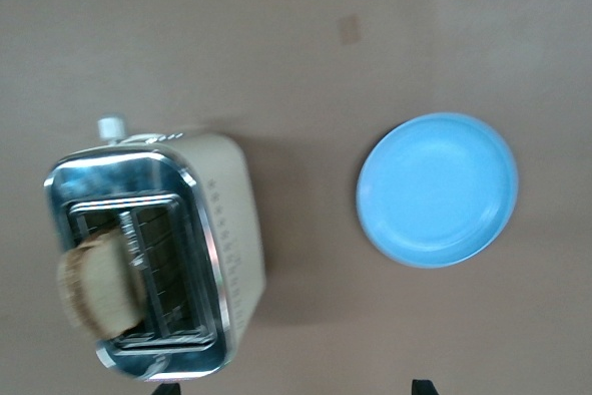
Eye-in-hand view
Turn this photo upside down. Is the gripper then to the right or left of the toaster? left
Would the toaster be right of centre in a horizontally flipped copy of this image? yes
